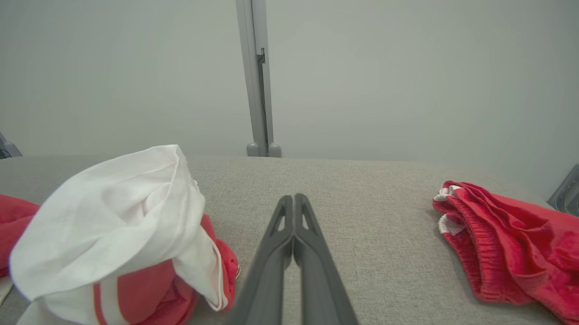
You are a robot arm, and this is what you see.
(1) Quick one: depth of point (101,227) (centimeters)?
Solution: 11.1 cm.
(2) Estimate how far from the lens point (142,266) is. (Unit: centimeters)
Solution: 9.9 cm.
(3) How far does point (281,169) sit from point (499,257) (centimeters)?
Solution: 26.9 cm.
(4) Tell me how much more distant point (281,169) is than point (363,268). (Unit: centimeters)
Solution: 15.3 cm.
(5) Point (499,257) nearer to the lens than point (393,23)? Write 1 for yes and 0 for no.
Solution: 1
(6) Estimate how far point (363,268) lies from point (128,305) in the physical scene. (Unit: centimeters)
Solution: 17.6 cm.
